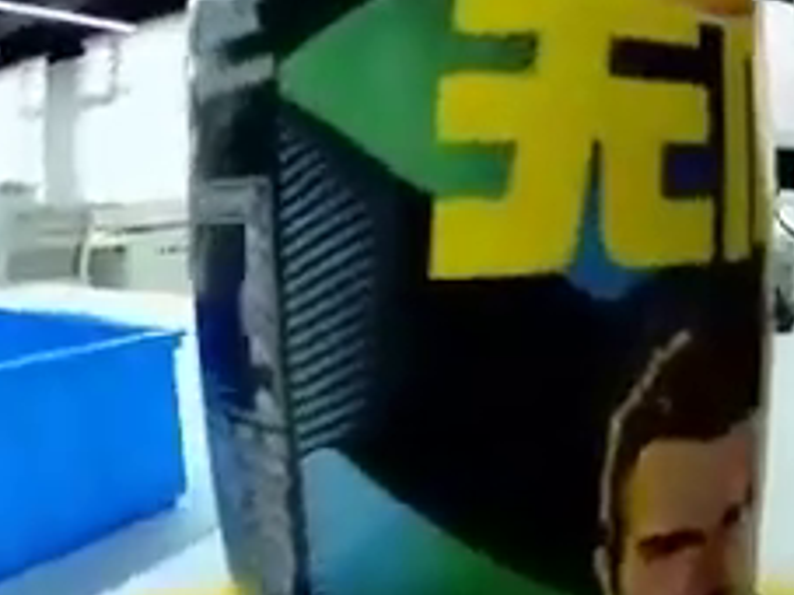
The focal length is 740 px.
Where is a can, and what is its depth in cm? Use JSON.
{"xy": [484, 190], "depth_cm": 5.6}
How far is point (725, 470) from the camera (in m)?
0.066
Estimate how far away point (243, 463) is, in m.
0.064
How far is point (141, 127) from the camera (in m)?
5.188
